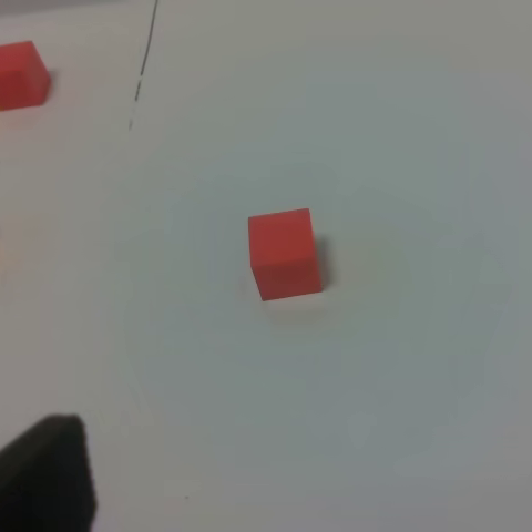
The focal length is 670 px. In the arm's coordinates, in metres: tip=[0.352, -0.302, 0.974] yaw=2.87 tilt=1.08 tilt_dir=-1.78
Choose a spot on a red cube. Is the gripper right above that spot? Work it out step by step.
Red cube: pixel (283, 253)
Spot straight below the gripper: below the image
Gap right in the image: about -0.037 m
Gap up in the image: about 0.204 m
Image right, in the arm's axes = (cos(yaw), sin(yaw)) = (cos(2.87), sin(2.87)) = (-0.963, 0.268)
Image up, in the arm's axes = (-sin(yaw), cos(yaw)) = (-0.268, -0.963)
Move = gap right * image right + gap up * image up = -0.037 * (-0.963, 0.268) + 0.204 * (-0.268, -0.963) = (-0.019, -0.206) m
Target = tip + move = (0.352, -0.302) + (-0.019, -0.206) = (0.333, -0.508) m
Distance to move = sqrt((-0.019)^2 + (-0.206)^2) = 0.207 m
Lined up (within 0.02 m)? 0.207 >= 0.02, so no
